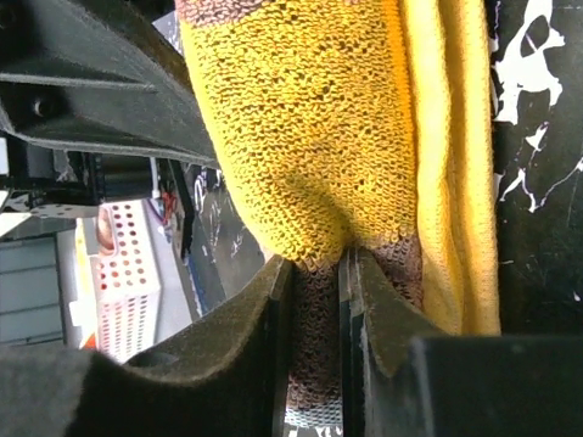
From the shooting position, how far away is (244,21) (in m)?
0.12

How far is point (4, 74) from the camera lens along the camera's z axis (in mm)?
158

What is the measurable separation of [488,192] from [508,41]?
36 mm

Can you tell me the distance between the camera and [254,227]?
0.14 meters

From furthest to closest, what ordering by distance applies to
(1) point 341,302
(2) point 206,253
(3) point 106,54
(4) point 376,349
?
(2) point 206,253 > (3) point 106,54 > (1) point 341,302 > (4) point 376,349

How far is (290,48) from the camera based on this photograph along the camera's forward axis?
117 mm

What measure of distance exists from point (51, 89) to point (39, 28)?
0.069 feet

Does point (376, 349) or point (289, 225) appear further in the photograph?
point (289, 225)

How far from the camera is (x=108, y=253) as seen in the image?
70.6 centimetres

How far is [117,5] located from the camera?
0.14 meters

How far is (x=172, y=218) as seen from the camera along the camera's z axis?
21.42 inches

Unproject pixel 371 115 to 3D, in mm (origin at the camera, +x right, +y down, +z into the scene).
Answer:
(19, -24, 122)

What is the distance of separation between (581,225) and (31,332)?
2746mm

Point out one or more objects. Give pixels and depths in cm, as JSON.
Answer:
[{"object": "roll", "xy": [319, 83], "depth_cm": 11.9}]

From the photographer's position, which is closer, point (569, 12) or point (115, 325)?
point (569, 12)

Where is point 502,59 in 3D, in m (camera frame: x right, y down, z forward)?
(0.051, -0.038, 0.121)

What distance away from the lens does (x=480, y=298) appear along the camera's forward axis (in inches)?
5.07

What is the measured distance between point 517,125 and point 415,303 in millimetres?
52
